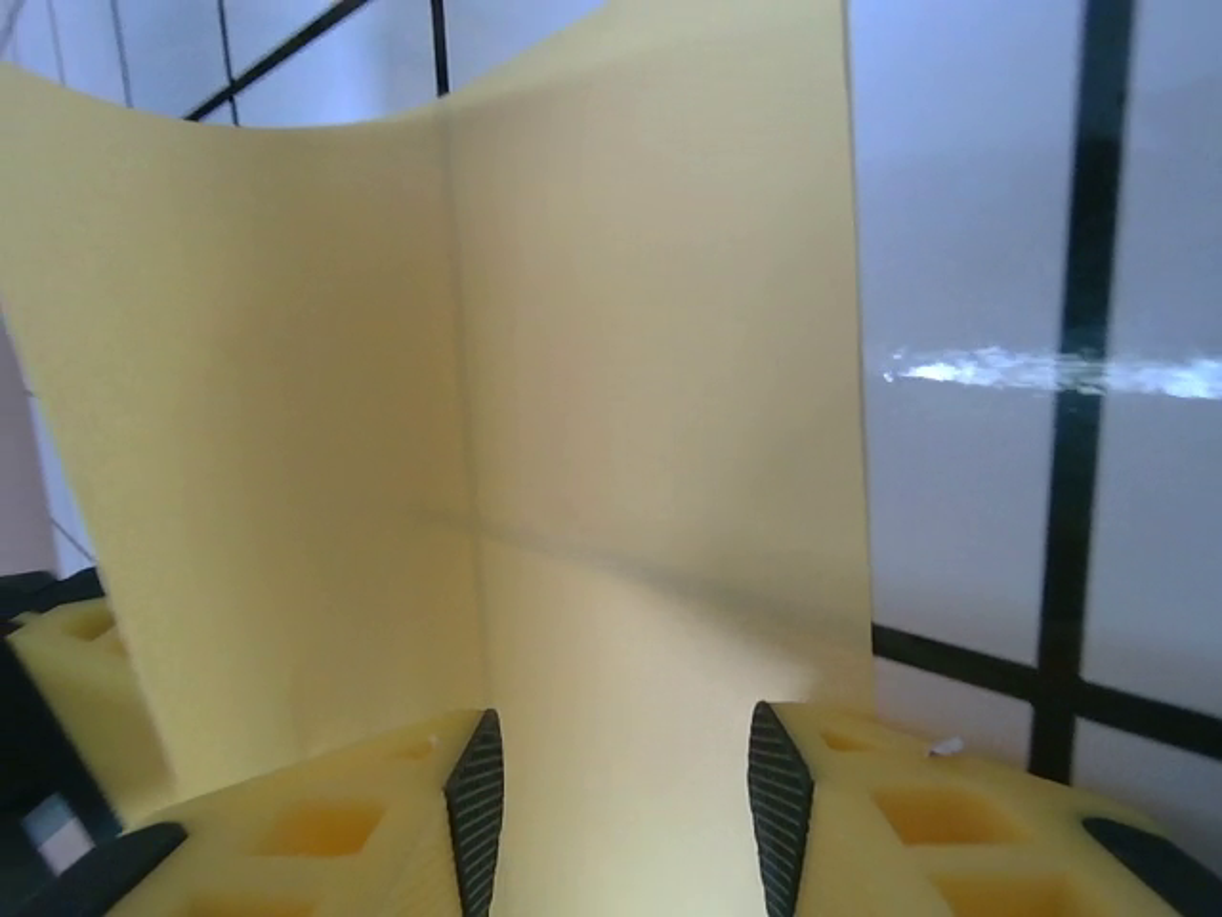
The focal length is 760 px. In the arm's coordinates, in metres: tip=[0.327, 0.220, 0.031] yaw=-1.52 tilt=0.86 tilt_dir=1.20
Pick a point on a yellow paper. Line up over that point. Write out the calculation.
Yellow paper: at (455, 402)
Spot straight below the gripper: (721, 697)
Gap right in the picture ≈ -0.060 m
Gap up in the picture ≈ 0.040 m
Picture right, in the arm's axes = (cos(yaw), sin(yaw)) = (cos(-1.52), sin(-1.52)) = (0.051, -0.999)
Picture up, in the arm's axes = (-sin(yaw), cos(yaw)) = (0.999, 0.051)
Move = gap right · picture right + gap up · picture up = -0.060 · (0.051, -0.999) + 0.040 · (0.999, 0.051) = (0.037, 0.062) m
Goal = tip + move = (0.327, 0.220) + (0.037, 0.062) = (0.364, 0.282) m
Distance to move = √(0.037² + 0.062²) = 0.072 m
Already lined up (within 0.02 m)? 0.072 ≥ 0.02, so no
